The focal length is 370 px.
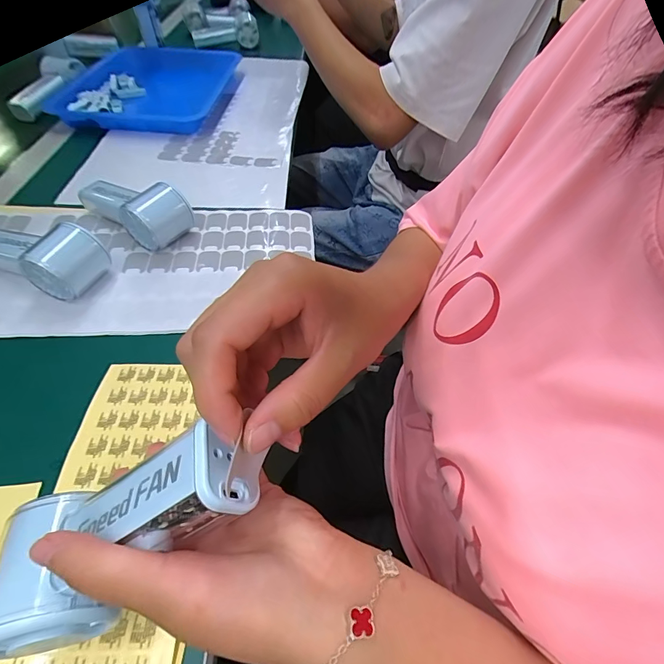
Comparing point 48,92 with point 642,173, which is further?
point 48,92

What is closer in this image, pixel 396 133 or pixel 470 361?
pixel 470 361

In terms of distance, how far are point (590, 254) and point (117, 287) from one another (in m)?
0.41

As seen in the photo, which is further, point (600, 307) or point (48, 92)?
point (48, 92)

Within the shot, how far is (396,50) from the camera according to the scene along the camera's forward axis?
1.518 feet

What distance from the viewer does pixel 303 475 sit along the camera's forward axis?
507mm

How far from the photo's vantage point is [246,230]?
17.92 inches

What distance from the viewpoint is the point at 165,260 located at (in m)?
0.42

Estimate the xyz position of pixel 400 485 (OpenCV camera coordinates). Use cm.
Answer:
(6.6, 14.7, 35.4)

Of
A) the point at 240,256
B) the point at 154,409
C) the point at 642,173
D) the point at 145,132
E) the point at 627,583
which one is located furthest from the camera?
the point at 145,132

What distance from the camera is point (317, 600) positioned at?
14.1cm

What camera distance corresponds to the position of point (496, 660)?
150 millimetres

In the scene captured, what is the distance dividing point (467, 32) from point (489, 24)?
0.082 ft

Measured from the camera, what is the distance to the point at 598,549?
5.78 inches

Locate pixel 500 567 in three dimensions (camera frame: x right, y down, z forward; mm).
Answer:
(80, 112, 177)

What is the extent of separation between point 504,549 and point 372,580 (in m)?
0.07

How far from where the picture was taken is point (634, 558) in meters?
0.14

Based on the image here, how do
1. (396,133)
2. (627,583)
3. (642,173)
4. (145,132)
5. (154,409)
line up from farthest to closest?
(145,132) → (396,133) → (154,409) → (642,173) → (627,583)

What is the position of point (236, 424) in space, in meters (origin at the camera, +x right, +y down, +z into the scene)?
(-0.036, 0.035, 0.140)

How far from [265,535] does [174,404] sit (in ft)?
0.57

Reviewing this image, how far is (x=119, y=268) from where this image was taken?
0.41 m

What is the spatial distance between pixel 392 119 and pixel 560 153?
346 millimetres

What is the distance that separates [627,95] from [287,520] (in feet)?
0.80
